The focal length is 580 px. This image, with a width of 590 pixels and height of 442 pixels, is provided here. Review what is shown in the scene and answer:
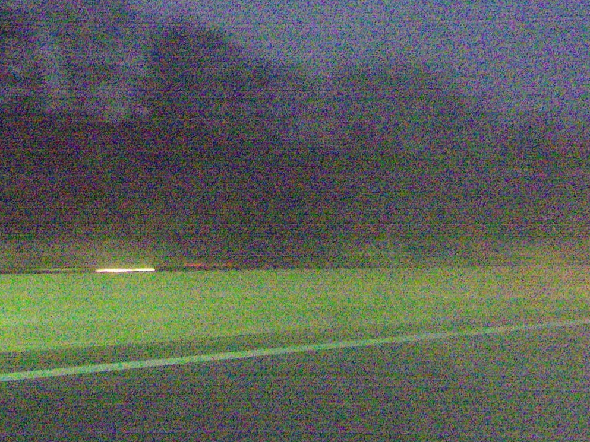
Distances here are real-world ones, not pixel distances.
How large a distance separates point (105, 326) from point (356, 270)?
14.5 ft

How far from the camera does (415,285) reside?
10.7 meters

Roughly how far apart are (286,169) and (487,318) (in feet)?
120

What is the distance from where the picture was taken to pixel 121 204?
3547cm

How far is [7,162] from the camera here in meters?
30.8

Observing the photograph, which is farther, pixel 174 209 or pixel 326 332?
pixel 174 209

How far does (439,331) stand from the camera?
9.00m

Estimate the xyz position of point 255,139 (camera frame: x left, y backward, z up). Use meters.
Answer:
(3.56, -52.17, 7.01)

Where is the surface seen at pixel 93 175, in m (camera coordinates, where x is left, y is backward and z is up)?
(11.89, -33.60, 2.56)

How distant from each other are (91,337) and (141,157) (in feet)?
95.3

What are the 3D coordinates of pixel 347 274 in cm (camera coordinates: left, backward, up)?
(-86, -989, -86)

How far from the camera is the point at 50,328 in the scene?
274 inches

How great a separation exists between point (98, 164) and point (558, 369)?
31315mm

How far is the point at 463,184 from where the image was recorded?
51.7m

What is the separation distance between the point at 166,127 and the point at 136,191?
12.9 meters

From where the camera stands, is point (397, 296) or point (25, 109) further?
point (25, 109)

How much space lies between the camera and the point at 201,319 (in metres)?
8.16

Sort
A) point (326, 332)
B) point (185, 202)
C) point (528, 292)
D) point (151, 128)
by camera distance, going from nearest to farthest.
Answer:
point (326, 332) < point (528, 292) < point (185, 202) < point (151, 128)

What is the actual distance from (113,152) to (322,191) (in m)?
17.2

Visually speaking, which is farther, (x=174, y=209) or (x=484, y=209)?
(x=484, y=209)

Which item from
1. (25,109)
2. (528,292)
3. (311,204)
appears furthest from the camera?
(311,204)

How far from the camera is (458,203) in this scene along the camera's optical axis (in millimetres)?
51827

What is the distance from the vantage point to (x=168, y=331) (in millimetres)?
7744
